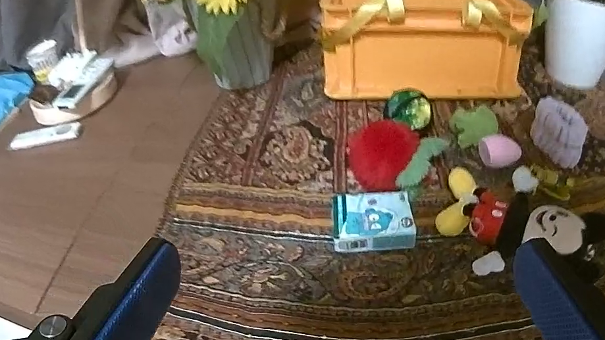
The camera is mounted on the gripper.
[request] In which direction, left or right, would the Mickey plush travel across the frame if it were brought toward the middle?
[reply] Left
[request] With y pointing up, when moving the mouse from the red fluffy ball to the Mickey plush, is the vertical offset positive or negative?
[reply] Negative
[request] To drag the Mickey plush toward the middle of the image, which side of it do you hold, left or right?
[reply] Left
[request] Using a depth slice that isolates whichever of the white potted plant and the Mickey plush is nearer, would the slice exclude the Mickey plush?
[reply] No
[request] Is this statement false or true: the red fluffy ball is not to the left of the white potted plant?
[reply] False
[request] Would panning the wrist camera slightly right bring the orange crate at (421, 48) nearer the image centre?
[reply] Yes
